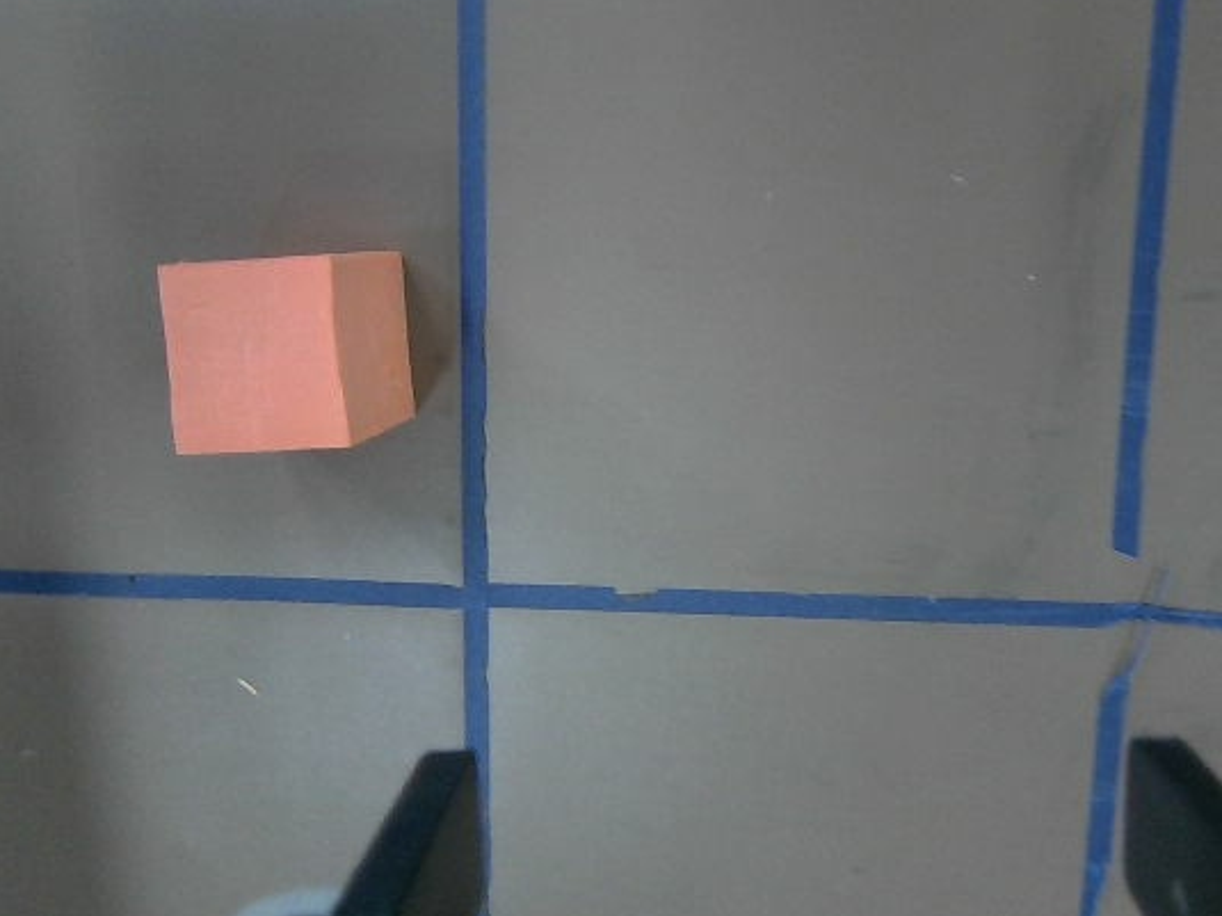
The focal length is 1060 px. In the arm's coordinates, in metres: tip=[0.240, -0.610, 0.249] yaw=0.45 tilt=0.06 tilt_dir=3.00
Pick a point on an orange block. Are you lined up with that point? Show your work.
Orange block: at (288, 348)
Where the gripper would land: (785, 495)
Gap right in the picture ≈ -0.156 m
Gap up in the picture ≈ 0.061 m
Picture right, in the arm's axes = (cos(yaw), sin(yaw)) = (cos(0.45), sin(0.45)) = (0.900, 0.435)
Picture up, in the arm's axes = (-sin(yaw), cos(yaw)) = (-0.435, 0.900)
Move = gap right × picture right + gap up × picture up = -0.156 × (0.900, 0.435) + 0.061 × (-0.435, 0.900) = (-0.167, -0.013) m
Target = tip + move = (0.240, -0.610) + (-0.167, -0.013) = (0.073, -0.623) m
Length of the move = √((-0.167)² + (-0.013)²) = 0.168 m
Lined up (within 0.02 m)? 0.168 ≥ 0.02, so no
